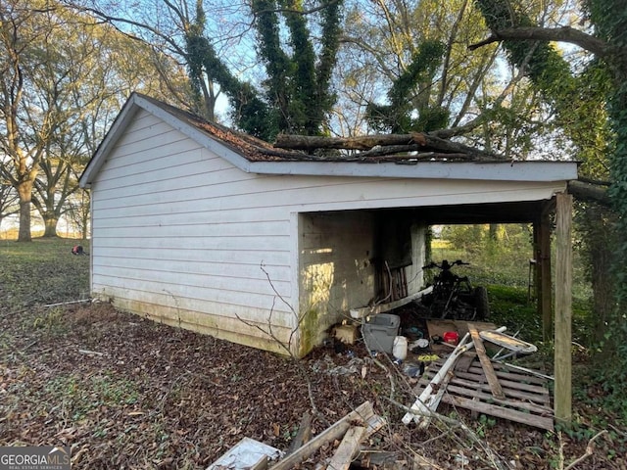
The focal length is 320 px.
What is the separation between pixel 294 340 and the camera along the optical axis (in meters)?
4.31

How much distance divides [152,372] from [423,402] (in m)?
3.33

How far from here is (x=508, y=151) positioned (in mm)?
7113

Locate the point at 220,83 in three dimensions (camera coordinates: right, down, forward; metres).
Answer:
(-3.56, -5.82, 12.45)

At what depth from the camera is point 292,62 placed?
457 inches

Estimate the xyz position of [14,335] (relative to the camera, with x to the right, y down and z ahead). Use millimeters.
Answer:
(-4915, 1649, 5312)

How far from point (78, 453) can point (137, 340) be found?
8.53ft

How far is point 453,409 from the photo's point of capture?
315cm

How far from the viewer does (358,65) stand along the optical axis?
47.8 feet

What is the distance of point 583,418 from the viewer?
290 cm

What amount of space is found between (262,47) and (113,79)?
9754 mm

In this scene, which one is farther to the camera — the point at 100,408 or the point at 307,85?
the point at 307,85

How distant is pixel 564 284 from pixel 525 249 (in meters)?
14.3

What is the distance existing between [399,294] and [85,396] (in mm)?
5730

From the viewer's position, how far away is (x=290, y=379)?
3.83 metres

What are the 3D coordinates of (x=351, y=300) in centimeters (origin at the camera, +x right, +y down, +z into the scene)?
(66, 114, 564)

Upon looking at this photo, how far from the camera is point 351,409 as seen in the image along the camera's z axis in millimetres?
3221

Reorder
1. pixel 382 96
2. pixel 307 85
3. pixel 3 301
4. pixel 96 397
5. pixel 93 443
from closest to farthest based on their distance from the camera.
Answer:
1. pixel 93 443
2. pixel 96 397
3. pixel 3 301
4. pixel 307 85
5. pixel 382 96

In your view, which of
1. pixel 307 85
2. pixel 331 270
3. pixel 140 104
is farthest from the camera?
pixel 307 85

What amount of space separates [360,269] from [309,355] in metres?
2.06

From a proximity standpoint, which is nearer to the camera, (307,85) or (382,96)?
(307,85)

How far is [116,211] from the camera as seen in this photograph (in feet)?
22.8

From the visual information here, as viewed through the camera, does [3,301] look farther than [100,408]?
Yes
